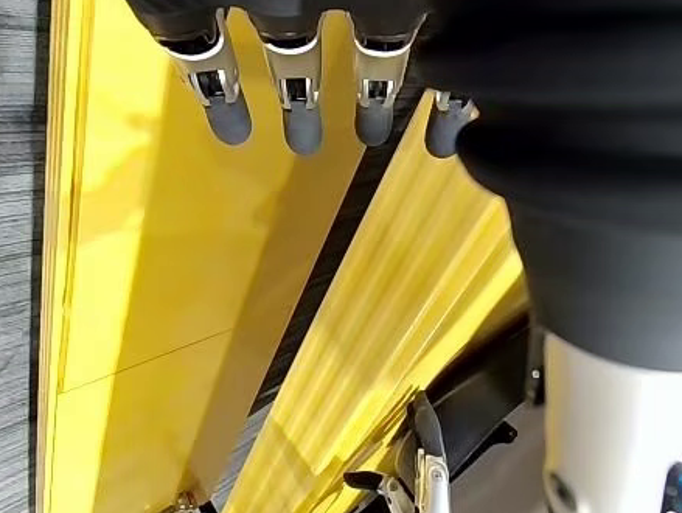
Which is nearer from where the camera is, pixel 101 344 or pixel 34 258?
pixel 101 344

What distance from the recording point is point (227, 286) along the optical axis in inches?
32.52

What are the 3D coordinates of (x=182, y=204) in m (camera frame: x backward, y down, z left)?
(-0.643, -0.070, 0.212)

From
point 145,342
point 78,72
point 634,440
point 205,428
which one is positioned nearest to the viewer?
point 634,440

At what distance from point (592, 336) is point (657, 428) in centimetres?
1.9

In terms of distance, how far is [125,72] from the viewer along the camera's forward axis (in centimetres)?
48.6

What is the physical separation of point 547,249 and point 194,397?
0.982m

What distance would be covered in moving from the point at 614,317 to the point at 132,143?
1.833 feet

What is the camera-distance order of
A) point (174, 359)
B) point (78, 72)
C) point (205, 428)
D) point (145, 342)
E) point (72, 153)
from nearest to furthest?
point (78, 72)
point (72, 153)
point (145, 342)
point (174, 359)
point (205, 428)

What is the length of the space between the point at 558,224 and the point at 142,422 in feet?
3.101

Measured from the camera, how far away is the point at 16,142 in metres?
0.645

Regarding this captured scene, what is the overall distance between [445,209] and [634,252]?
0.692 ft

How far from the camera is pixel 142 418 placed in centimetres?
86.7

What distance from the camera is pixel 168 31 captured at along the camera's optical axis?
10.2 cm

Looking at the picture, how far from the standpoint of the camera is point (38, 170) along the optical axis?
689mm

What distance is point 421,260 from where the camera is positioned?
29.1 centimetres

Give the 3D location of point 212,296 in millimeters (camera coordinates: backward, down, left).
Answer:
(-807, 66, 215)

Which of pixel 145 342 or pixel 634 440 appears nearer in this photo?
pixel 634 440

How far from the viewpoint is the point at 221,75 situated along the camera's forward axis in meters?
0.134

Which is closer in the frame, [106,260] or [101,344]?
[106,260]

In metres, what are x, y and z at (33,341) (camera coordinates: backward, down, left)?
(-0.855, 0.150, 0.544)

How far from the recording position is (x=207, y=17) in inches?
3.89
